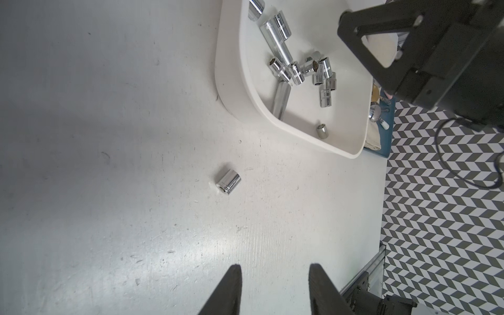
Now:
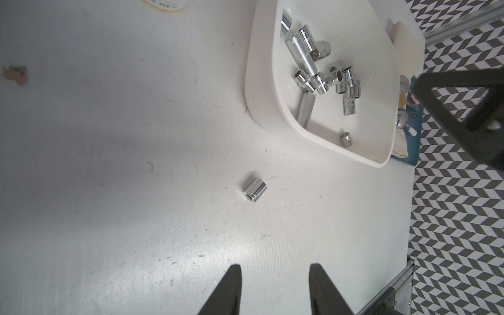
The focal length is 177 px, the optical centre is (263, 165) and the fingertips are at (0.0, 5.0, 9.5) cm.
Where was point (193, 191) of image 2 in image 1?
[159, 184]
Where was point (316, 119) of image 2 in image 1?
[292, 110]
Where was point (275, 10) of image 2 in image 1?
out of view
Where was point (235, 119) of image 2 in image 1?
[205, 107]
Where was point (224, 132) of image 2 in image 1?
[193, 121]
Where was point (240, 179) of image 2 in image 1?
[212, 171]
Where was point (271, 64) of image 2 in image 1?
[238, 48]
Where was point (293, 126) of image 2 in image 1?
[265, 116]
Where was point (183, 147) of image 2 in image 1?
[146, 136]
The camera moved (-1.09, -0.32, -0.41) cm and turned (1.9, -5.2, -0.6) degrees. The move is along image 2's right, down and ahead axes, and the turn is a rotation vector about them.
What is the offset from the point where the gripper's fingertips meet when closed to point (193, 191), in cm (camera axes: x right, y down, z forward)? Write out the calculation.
Same point in image 1: (159, 184)
Lens distortion: small
Without the rotation = (159, 184) rotated by (-1.9, 5.2, 0.6) degrees = (179, 188)
Parallax in x = 179 − 193 = -14 px
Pixels from centre = 179 − 263 = -84 px
Depth = (focal length × move right − pixels from centre × move ahead) / parallax = (177 × (-1.09) − (-84) × (-0.41)) / (-14) = (-192.93 − 34.44) / (-14) = -227.37 / (-14) = 16.2 cm
Right of the camera ≈ -6.4 cm
Down from the camera ≈ 2.2 cm
Offset = (right, down, depth) − fingertips = (-6.4, 2.2, 16.2) − (0.0, 5.0, 9.5) = (-6.4, -2.8, 6.7) cm
Is that point where the fingertips would close? no
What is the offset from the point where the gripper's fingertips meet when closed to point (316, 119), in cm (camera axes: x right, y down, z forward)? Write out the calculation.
Same point in image 1: (292, 110)
Lens distortion: small
Without the rotation = (292, 110) rotated by (-1.9, 5.2, 0.6) degrees = (309, 116)
Parallax in x = 309 − 316 = -7 px, too small to triangulate
Estimated depth ≈ 27.1 cm
Right of the camera ≈ 8.2 cm
Down from the camera ≈ -6.7 cm
Offset = (right, down, depth) − fingertips = (8.2, -6.7, 27.1) − (0.0, 5.0, 9.5) = (8.2, -11.7, 17.6) cm
Is that point where the fingertips would close? no
